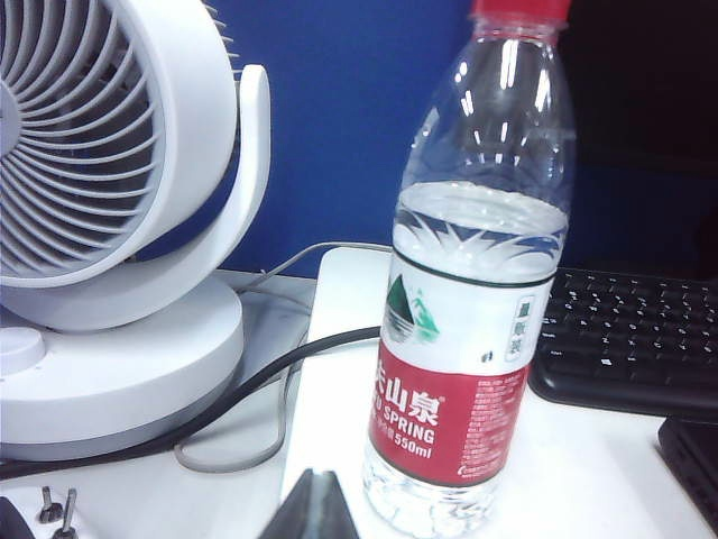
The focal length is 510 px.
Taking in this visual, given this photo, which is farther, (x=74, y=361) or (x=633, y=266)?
(x=633, y=266)

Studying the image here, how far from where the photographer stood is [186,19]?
0.261 meters

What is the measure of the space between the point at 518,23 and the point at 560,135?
37 mm

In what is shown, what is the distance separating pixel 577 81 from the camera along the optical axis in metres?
0.355

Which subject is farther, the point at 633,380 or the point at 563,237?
the point at 633,380

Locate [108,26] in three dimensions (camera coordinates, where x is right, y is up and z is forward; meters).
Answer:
(-0.121, 0.114, 0.238)

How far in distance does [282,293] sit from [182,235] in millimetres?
130

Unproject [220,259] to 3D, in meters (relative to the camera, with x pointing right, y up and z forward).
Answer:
(-0.099, 0.007, 0.340)

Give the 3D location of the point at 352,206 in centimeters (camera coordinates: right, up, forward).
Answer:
(-1.6, 6.7, 52.1)

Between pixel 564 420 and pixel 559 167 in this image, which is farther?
pixel 564 420

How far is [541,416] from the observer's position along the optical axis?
0.309 metres

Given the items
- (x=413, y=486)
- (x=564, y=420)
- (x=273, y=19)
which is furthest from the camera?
(x=273, y=19)

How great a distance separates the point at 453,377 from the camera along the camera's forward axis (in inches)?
7.28

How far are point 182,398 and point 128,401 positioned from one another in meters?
0.031

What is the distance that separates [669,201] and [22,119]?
1.772ft

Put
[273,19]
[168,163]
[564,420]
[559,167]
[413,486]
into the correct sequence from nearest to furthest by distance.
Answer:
[559,167] < [413,486] < [168,163] < [564,420] < [273,19]

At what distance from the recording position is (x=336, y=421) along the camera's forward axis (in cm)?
28.3

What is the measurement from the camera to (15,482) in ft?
0.917

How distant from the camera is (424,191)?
0.174 metres

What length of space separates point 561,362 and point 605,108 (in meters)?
0.183

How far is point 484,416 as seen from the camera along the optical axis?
0.627ft

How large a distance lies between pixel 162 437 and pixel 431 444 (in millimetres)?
189

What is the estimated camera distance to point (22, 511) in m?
0.207
